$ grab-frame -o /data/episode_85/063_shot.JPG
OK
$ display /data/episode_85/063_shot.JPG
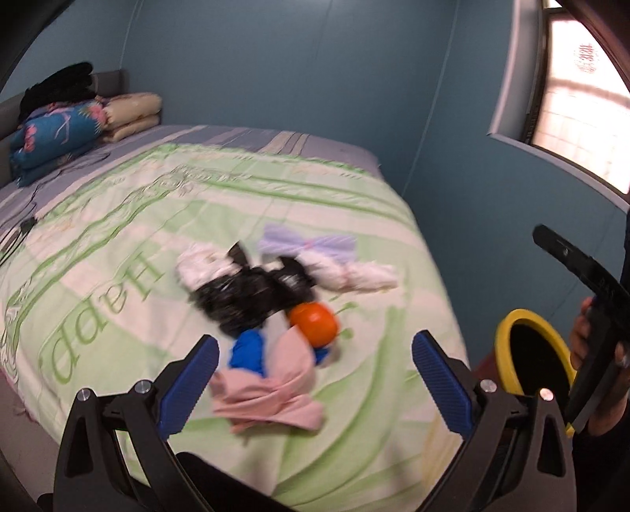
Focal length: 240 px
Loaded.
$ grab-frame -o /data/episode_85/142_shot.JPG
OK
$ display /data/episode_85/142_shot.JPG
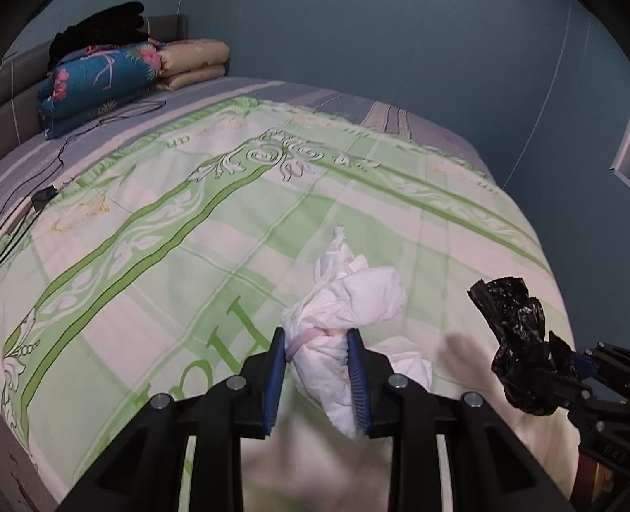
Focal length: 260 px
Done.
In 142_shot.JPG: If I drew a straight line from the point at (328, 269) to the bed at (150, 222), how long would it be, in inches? 10.0 inches
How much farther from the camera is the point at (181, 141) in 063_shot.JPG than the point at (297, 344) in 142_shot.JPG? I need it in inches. 35.2 inches
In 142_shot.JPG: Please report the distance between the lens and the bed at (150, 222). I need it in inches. 10.5 inches
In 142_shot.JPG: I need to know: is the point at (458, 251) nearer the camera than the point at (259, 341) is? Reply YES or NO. NO
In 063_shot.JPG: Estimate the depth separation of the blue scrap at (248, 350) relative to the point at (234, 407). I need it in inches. 2.3 inches
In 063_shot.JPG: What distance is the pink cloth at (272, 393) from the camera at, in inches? 6.5 inches
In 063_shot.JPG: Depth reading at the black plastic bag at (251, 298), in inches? 8.7 inches
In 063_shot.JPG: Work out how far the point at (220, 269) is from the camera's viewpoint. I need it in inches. 10.0 inches
